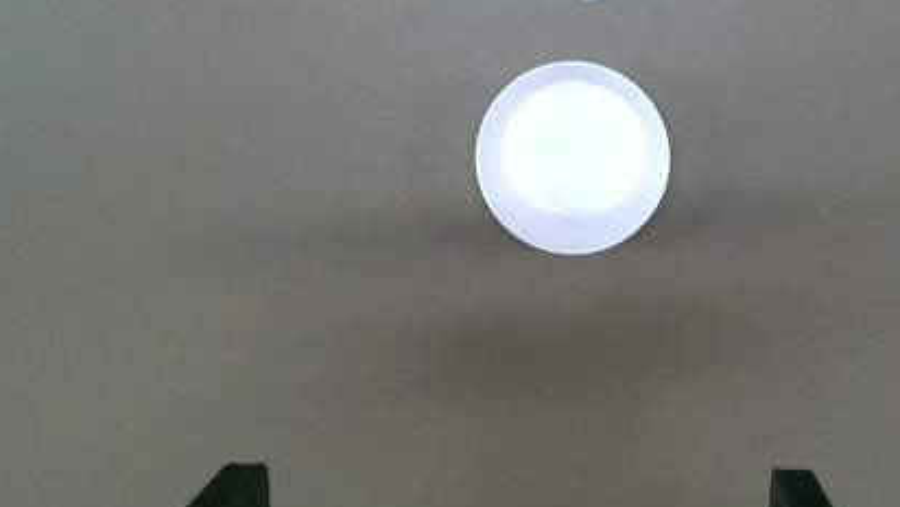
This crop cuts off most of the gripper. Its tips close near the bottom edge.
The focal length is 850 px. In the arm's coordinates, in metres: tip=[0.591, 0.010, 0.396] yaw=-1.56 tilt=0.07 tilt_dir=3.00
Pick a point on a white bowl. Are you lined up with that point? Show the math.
White bowl: pixel (573, 156)
Going straight down, the gripper lands at: (568, 162)
Error right in the picture ≈ 0.003 m
Error up in the picture ≈ 0.005 m
Picture right, in the arm's axes = (cos(yaw), sin(yaw)) = (cos(-1.56), sin(-1.56)) = (0.011, -1.000)
Picture up, in the arm's axes = (-sin(yaw), cos(yaw)) = (1.000, 0.011)
Move = error right * picture right + error up * picture up = 0.003 * (0.011, -1.000) + 0.005 * (1.000, 0.011) = (0.005, -0.003) m
Goal = tip + move = (0.591, 0.010) + (0.005, -0.003) = (0.596, 0.007) m
Length of the move = sqrt(0.005^2 + (-0.003)^2) = 0.006 m
Lined up (within 0.02 m)? 0.006 < 0.02, so yes
